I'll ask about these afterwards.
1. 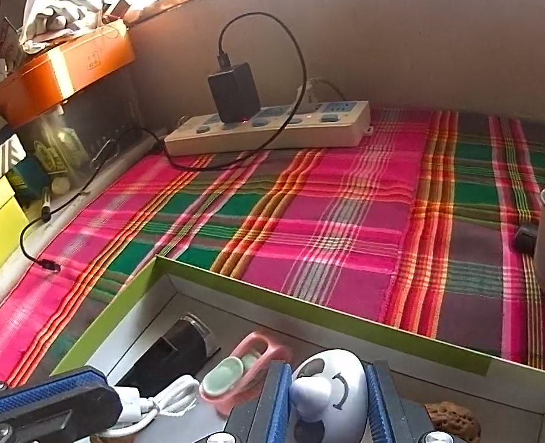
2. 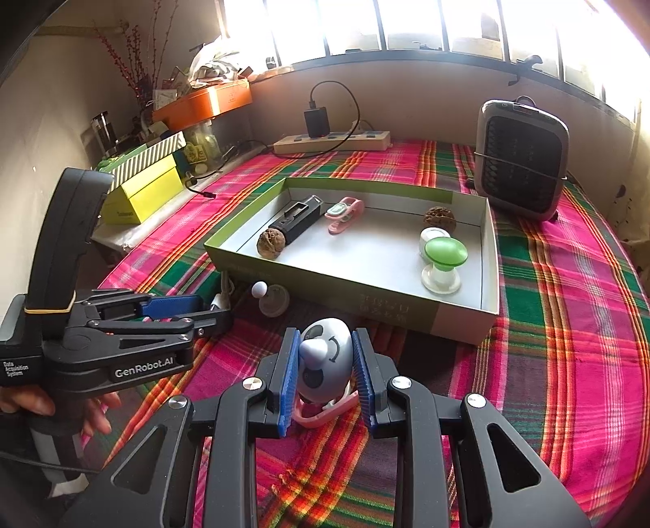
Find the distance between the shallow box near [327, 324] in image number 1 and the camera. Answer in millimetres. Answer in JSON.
{"answer_mm": 165}
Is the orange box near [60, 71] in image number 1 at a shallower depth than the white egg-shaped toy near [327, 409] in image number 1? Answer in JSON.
{"answer": false}
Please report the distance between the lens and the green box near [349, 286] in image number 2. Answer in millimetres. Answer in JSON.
{"answer_mm": 157}
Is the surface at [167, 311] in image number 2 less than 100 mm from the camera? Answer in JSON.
{"answer": false}
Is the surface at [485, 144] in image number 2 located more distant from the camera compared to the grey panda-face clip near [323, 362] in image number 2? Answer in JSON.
{"answer": true}
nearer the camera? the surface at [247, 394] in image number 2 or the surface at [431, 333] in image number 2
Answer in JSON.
{"answer": "surface at [247, 394] in image number 2"}
